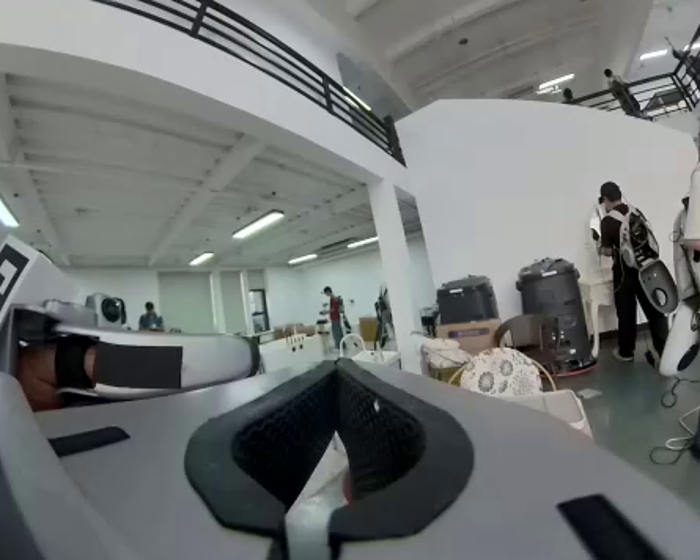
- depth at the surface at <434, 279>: 313 centimeters
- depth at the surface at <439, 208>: 303 centimeters
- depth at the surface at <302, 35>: 223 centimeters
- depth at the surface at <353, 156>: 207 centimeters
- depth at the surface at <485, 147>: 258 centimeters
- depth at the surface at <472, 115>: 262 centimeters
